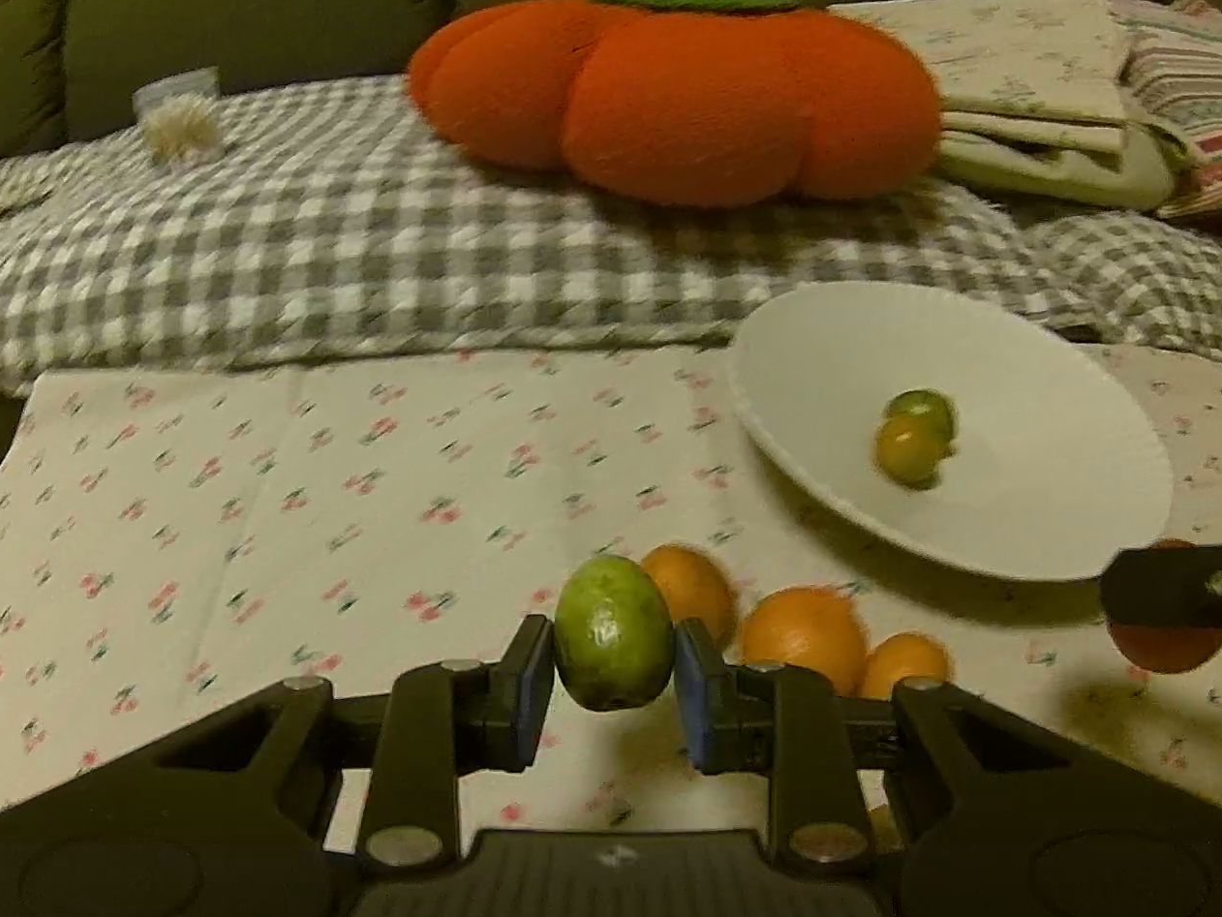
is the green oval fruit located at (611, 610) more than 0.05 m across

nope

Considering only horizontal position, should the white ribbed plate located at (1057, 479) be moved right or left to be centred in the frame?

left

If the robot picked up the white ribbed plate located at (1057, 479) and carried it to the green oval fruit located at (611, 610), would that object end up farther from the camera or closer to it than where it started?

closer

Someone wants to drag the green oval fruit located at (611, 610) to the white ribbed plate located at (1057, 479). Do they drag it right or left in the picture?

right

